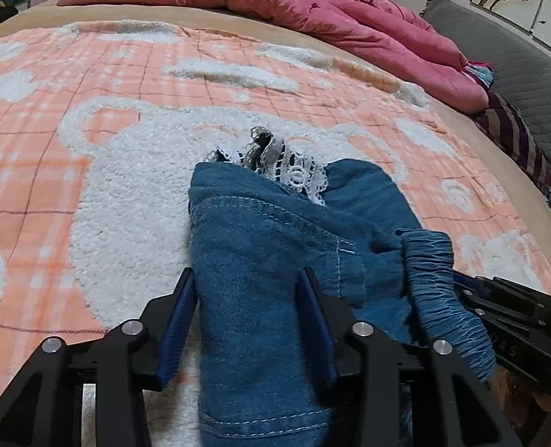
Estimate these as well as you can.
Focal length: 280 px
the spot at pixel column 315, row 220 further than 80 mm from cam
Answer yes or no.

Yes

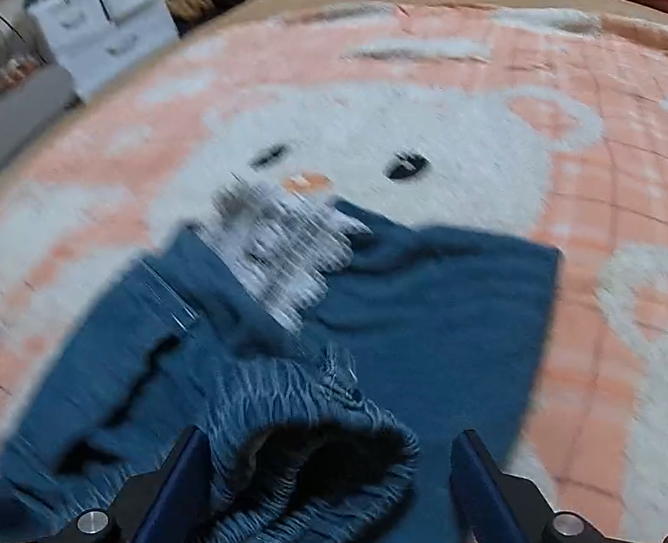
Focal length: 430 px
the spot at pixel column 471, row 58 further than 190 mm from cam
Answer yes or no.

Yes

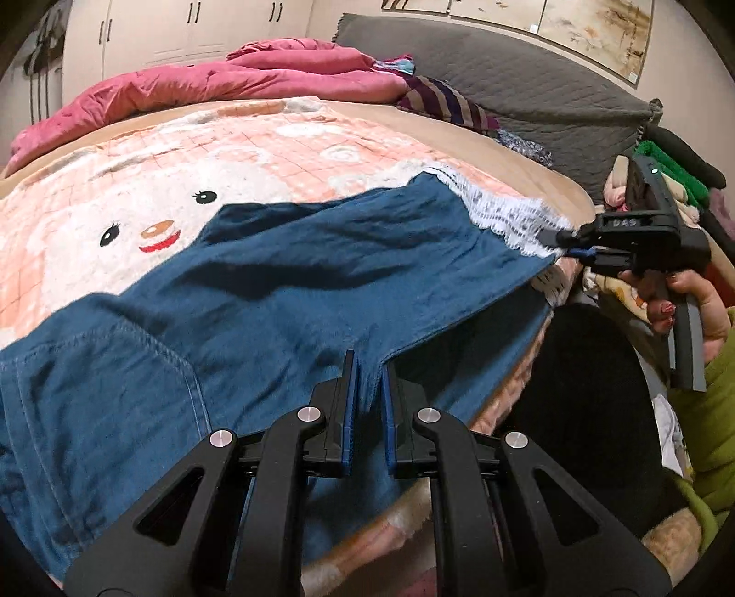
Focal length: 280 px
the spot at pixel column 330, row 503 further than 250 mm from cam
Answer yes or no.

No

